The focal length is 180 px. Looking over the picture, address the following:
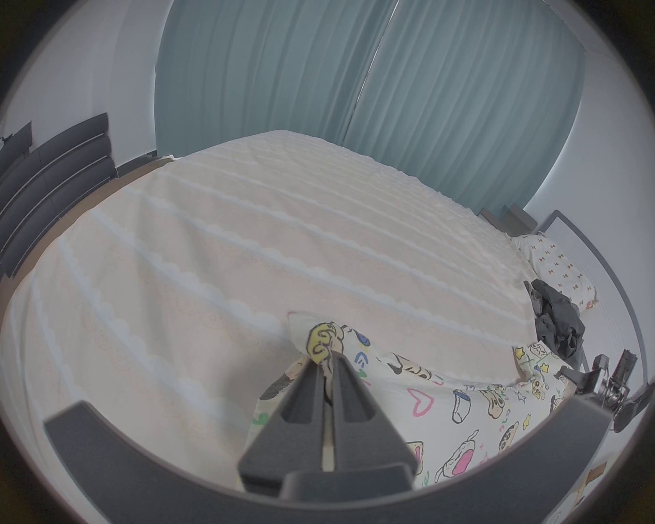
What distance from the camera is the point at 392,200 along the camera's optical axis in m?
0.448

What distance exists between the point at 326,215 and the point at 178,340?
0.261 metres

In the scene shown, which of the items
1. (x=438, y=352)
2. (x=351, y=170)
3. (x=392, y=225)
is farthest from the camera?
(x=351, y=170)

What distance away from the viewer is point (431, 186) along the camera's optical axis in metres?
1.107

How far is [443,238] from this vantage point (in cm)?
39.2

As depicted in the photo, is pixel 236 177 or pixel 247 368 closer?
pixel 247 368

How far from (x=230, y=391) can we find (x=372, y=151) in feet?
4.194

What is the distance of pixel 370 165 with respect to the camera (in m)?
0.689

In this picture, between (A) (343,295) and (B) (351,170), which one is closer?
(A) (343,295)

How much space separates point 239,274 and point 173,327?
0.259ft

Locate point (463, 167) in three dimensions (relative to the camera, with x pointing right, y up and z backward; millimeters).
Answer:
(975, 673, -964)

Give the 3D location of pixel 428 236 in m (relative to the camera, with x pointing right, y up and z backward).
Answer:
(0.235, 0.058, -0.370)

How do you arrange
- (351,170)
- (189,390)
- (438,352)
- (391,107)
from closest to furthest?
(189,390)
(438,352)
(351,170)
(391,107)

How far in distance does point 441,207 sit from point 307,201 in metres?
0.572

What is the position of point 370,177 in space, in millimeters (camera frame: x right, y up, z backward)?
(146, 278, -542)

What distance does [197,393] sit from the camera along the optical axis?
0.088 metres

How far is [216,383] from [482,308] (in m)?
0.394

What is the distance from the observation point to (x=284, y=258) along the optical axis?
0.655ft

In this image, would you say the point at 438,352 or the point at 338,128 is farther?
the point at 338,128

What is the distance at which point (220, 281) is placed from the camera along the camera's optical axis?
155mm

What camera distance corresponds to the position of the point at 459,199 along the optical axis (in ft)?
3.715

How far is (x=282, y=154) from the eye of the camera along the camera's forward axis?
1.530 ft

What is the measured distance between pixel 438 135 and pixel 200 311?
1.402 m
